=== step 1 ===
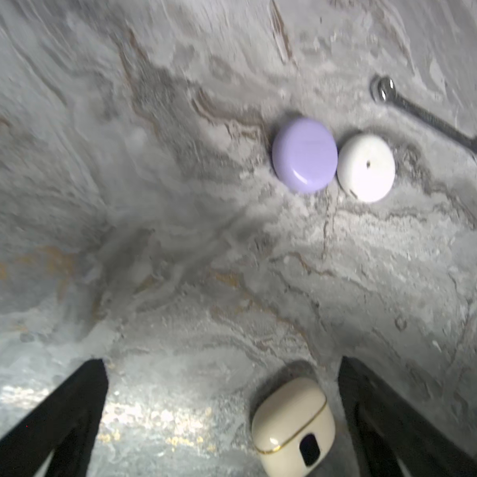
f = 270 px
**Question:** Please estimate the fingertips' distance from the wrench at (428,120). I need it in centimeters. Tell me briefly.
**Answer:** 29.7cm from the fingertips.

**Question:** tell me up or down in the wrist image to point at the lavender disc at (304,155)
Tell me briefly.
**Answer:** In the picture, up.

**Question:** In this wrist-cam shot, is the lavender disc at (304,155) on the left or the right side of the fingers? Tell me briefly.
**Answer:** I'd say right.

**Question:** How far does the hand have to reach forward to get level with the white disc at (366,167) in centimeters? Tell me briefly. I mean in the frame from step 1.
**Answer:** Estimated 13.2cm.

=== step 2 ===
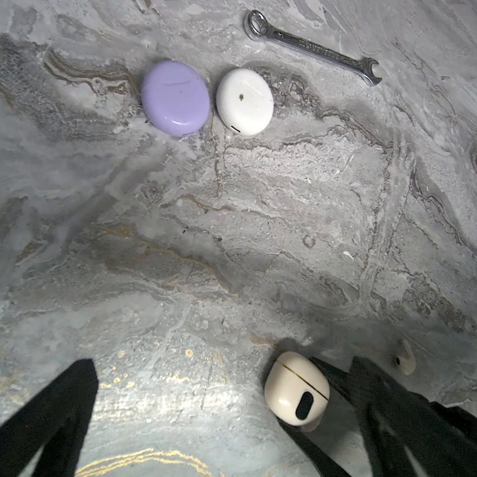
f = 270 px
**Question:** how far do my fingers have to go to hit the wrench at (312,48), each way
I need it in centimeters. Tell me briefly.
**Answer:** Estimate: 9.2cm to the right, 11.4cm up and 25.2cm forward.

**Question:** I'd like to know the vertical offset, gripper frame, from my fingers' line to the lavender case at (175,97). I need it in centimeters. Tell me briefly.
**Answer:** Nudge it 7.7cm up.

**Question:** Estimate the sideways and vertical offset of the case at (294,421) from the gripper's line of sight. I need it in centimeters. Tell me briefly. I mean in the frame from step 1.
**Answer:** Shift it 4.3cm to the right and 8.4cm down.

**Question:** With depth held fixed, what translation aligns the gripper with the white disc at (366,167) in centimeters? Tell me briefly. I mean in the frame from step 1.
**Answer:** The offset is 10.8cm to the right and 3.3cm up.

